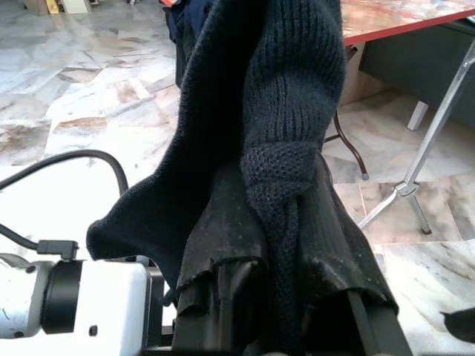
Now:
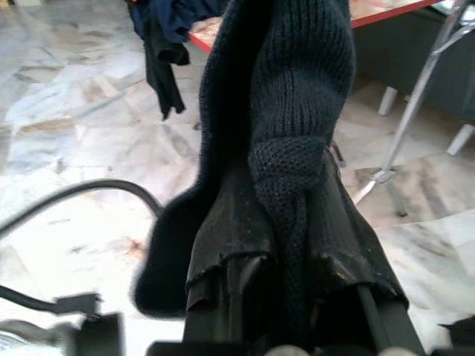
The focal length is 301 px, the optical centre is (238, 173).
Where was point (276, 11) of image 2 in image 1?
on the gripper
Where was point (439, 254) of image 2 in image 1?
[463, 275]
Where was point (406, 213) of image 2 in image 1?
[430, 231]
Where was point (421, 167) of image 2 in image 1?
[450, 185]
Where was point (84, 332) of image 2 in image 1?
moved
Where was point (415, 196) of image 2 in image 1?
[442, 214]
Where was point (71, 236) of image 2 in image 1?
hidden
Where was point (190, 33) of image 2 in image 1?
hidden
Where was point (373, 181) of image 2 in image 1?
[394, 194]
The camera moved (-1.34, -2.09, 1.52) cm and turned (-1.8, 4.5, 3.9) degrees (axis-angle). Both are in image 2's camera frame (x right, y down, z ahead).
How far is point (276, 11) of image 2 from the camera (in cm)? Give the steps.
Match in image 1: it moves with the camera, so can't triangulate
Depth by eye: about 6.2 cm
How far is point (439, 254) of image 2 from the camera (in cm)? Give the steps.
Match in image 1: (463, 275)
Lens distortion: small
With the camera's turn undone = (463, 275) rotated by (1.8, -4.5, -3.9) degrees = (432, 246)
Disparity in y = 246 - 254 = -8 px, too small to triangulate
Depth by eye: about 99.0 cm
